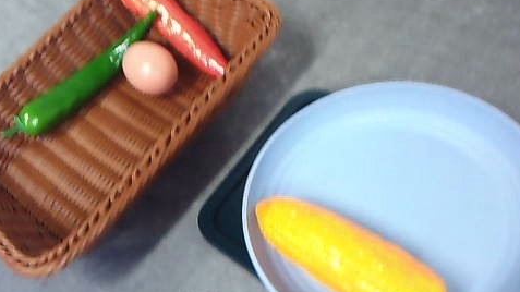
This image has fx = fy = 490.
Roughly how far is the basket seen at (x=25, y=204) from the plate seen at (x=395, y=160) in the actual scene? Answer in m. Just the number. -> 0.310
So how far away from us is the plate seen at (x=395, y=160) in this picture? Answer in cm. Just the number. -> 37.2
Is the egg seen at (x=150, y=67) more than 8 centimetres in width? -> No
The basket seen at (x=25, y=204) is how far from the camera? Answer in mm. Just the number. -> 436
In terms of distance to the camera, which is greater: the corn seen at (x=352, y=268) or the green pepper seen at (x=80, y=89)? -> green pepper
